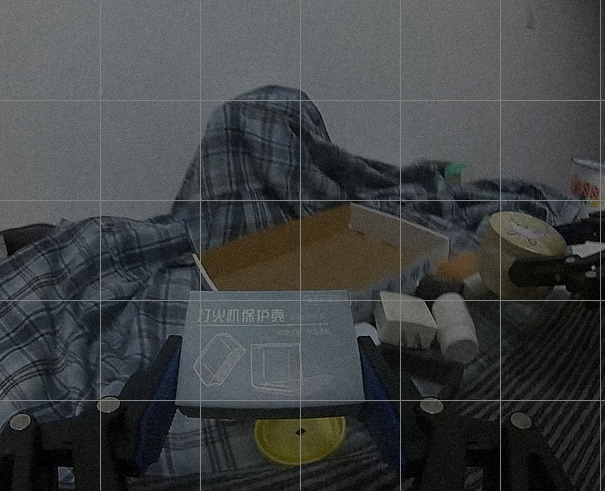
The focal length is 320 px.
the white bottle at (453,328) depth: 9 inches
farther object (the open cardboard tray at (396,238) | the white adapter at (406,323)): The open cardboard tray
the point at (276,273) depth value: 15 inches
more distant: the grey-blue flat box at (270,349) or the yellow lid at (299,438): The yellow lid
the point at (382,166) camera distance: 20 inches
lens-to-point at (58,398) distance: 8 inches
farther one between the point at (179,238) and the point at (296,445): The point at (179,238)
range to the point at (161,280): 14 inches
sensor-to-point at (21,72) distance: 13 inches
